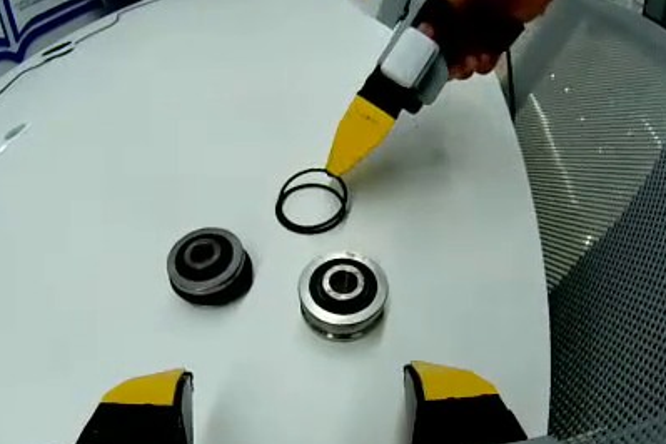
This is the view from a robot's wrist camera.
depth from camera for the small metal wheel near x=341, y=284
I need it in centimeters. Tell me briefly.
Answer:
Looks like 15.9cm.
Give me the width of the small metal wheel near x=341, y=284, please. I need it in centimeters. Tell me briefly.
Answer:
Maybe 3.9cm.
